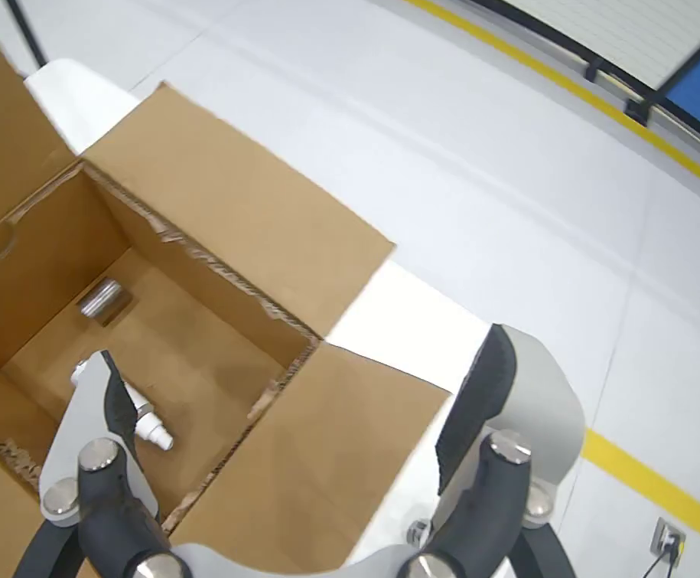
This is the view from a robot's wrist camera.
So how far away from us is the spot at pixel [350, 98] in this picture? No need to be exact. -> 5 feet
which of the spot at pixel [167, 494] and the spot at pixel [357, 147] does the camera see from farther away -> the spot at pixel [357, 147]
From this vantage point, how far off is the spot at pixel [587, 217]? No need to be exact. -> 5 feet
